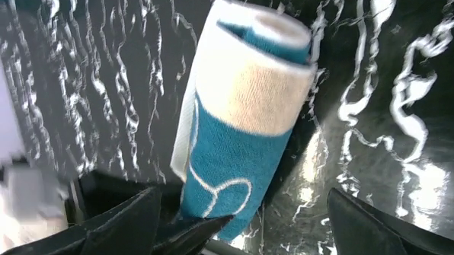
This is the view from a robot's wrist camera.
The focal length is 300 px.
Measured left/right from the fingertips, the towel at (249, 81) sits 0.4 cm right.
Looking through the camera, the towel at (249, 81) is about 19.0 cm away.
